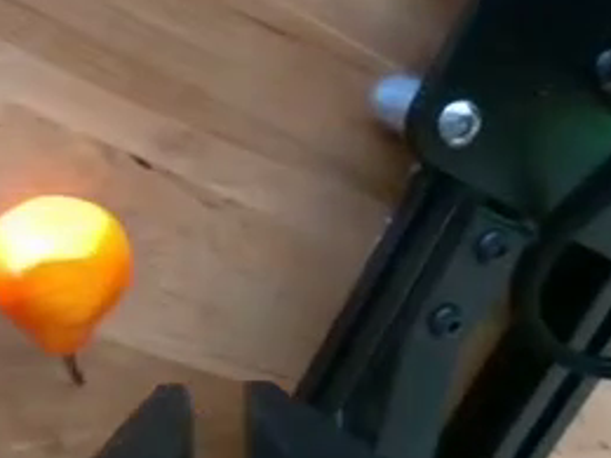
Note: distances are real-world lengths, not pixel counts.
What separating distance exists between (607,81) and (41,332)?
133 mm

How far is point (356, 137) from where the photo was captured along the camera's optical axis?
0.192 meters

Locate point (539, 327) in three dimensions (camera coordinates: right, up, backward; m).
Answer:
(0.055, -0.024, -0.199)

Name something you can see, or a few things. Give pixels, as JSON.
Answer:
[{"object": "stem", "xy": [76, 369]}]

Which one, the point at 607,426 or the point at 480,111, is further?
the point at 607,426

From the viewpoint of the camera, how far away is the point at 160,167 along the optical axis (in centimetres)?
17.2

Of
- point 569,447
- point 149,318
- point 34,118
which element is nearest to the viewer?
point 34,118

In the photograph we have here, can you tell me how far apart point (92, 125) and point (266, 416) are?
94 millimetres

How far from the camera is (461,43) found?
0.555ft

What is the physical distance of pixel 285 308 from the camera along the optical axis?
7.84 inches

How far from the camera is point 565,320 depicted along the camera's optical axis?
21.6cm

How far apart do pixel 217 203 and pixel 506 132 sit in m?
0.065

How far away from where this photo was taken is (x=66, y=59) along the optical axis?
0.156 metres

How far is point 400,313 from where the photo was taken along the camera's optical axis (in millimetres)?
190

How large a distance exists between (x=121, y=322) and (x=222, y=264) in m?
0.029

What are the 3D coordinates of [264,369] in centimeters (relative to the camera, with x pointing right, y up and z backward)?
(-1.1, -3.7, -20.2)

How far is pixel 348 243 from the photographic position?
201mm
